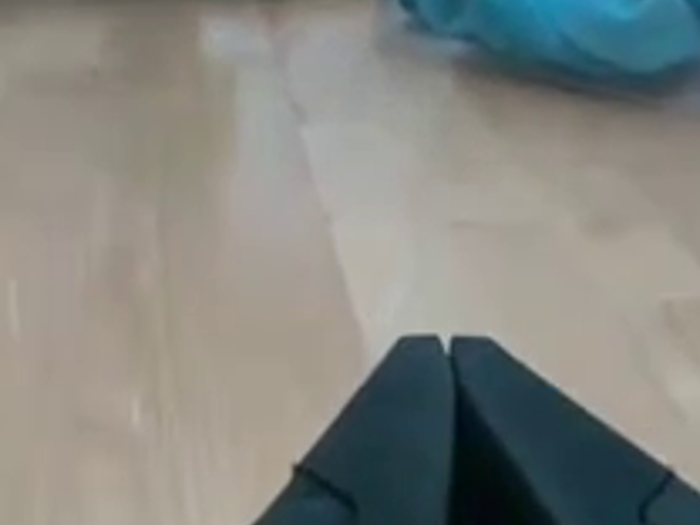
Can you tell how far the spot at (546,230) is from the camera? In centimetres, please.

44.0

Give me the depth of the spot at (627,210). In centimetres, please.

45.7

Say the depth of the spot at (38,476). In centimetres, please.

30.8

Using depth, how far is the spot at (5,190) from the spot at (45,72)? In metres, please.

0.132

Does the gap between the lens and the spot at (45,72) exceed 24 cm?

yes

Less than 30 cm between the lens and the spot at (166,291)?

no

